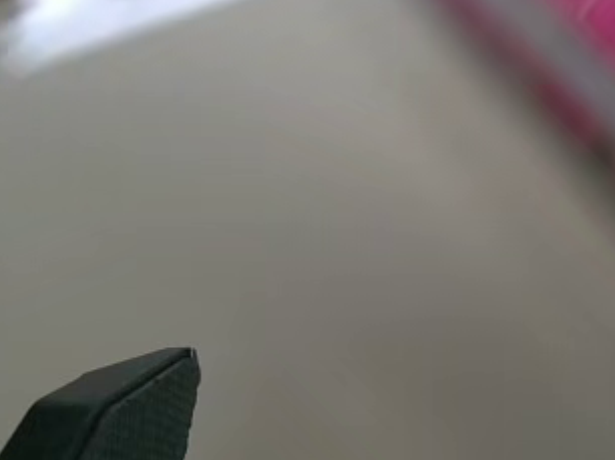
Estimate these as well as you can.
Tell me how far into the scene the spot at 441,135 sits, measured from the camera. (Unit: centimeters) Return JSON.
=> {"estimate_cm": 19.6}
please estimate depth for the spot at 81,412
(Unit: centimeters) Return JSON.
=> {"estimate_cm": 7.5}
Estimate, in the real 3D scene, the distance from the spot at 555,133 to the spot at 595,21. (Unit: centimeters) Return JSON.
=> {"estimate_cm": 3.7}
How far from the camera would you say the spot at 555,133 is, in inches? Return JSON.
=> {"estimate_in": 7.8}
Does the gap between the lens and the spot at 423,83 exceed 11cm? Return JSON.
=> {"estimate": true}
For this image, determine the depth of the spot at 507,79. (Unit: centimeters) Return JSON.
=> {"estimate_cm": 22.0}
